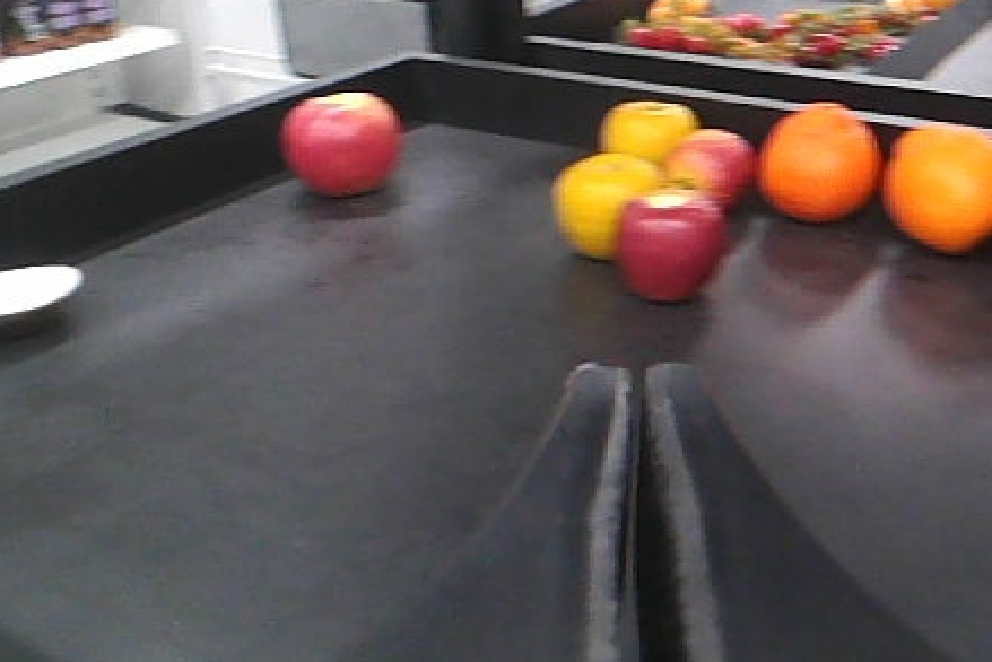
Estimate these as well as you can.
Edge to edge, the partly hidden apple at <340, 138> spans 9.8 centimeters.
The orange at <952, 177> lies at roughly 80.6 centimeters from the camera.
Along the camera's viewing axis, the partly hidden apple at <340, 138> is 93.6 centimeters out.
